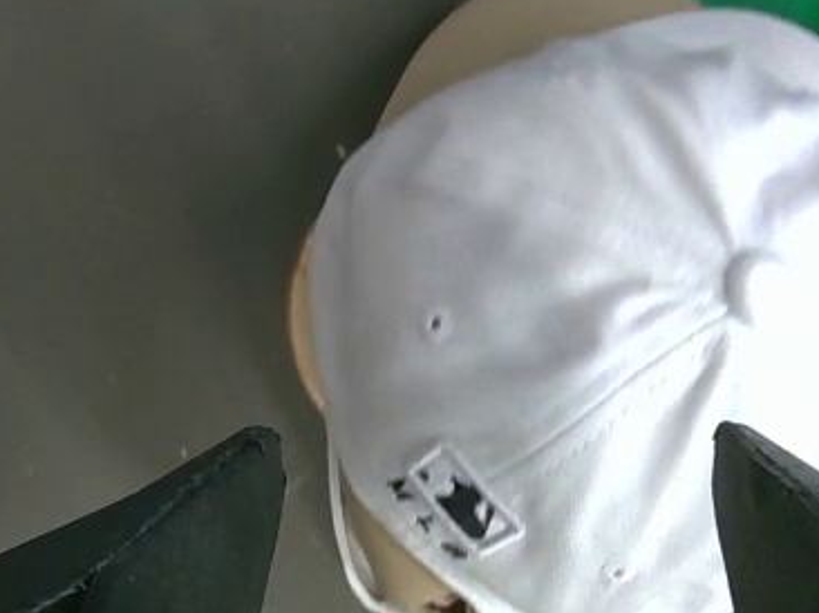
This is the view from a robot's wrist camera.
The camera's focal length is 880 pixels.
Prompt: Seen in this image, does the white fabric peaked cap located at column 634, row 289 lie left or right of the gripper?
Response: right

Prompt: Is the khaki-tan cap located at column 522, row 21 situated farther than 10 centimeters from the tips of the gripper's fingers, straight-line? Answer yes or no.
Response: Yes

Prompt: In the image, to move the khaki-tan cap located at column 522, row 21 to the white fabric peaked cap located at column 634, row 289, is the direction down or up?
Response: down

Prompt: Toward the khaki-tan cap located at column 522, row 21: does the white fabric peaked cap located at column 634, row 289 go closer to the camera or farther from the camera?
Response: farther

